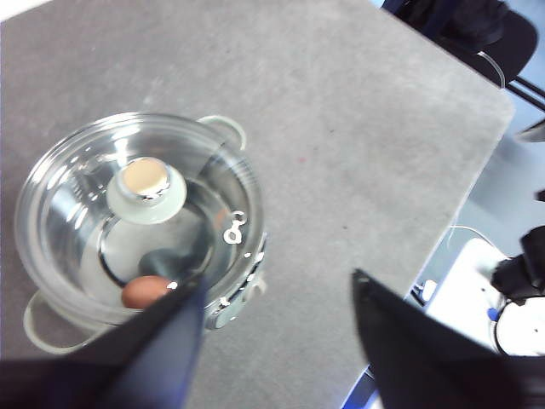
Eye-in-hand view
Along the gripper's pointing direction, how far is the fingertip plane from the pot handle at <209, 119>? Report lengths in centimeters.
38.2
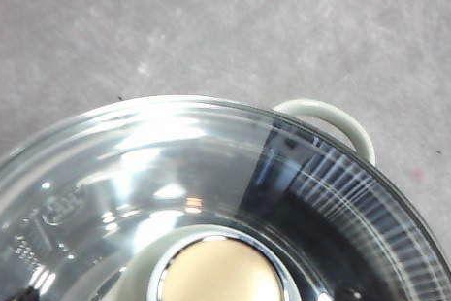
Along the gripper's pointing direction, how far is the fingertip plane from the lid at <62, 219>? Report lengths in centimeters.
10.4
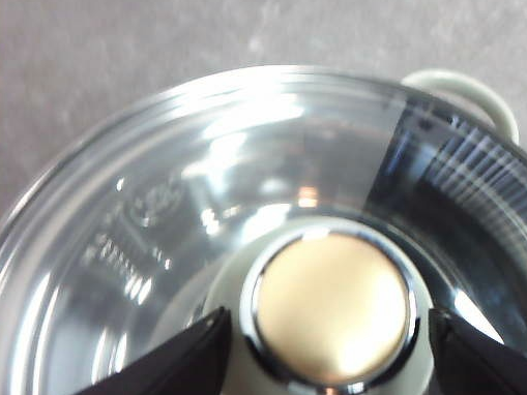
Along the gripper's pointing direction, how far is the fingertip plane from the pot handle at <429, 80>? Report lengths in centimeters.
14.4
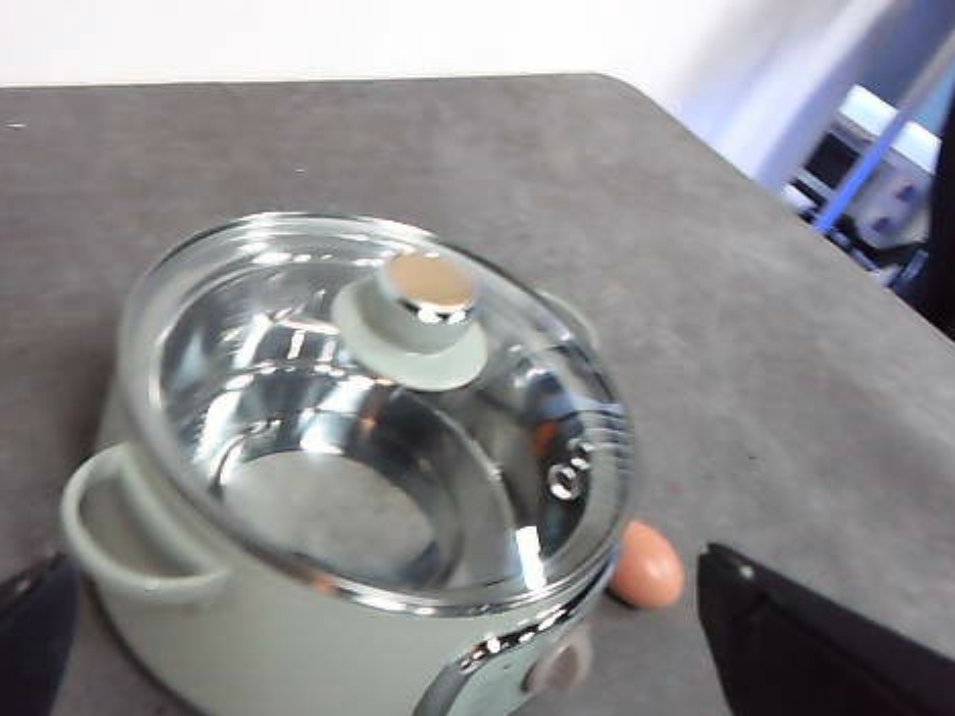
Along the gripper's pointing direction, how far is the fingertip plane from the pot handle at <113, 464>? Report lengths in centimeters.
21.3
